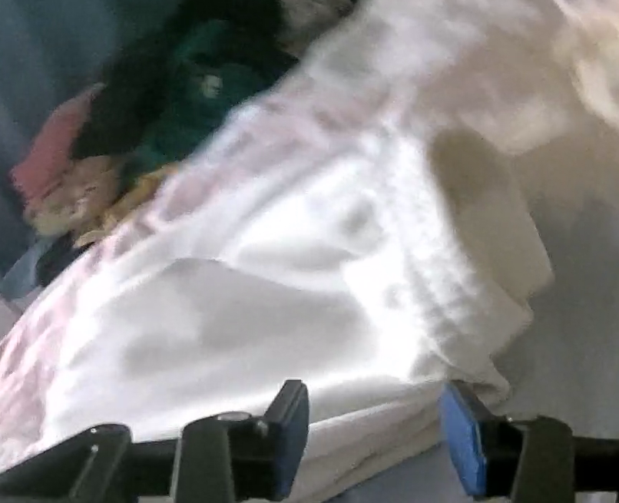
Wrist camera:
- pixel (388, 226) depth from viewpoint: 24.3 cm
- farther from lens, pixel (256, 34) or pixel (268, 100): pixel (256, 34)
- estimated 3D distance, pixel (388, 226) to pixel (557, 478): 17.7 cm
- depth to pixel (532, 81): 40.6 cm
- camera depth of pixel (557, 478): 7.2 cm
